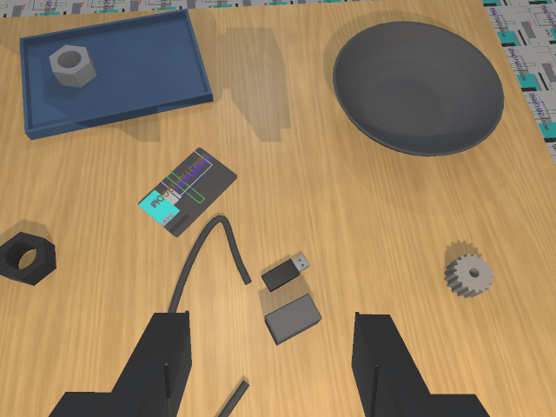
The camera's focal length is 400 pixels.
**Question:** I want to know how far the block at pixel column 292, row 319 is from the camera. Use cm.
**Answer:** Roughly 31.4cm.

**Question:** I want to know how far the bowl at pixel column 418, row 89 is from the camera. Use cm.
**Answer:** Roughly 45.0cm.

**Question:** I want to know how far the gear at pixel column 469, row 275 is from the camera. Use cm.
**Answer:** Roughly 34.5cm.

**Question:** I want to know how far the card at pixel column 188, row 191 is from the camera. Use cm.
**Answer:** Roughly 39.1cm.

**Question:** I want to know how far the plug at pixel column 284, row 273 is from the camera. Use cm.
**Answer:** Roughly 35.4cm.

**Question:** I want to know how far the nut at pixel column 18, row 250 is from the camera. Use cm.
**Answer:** Roughly 35.2cm.

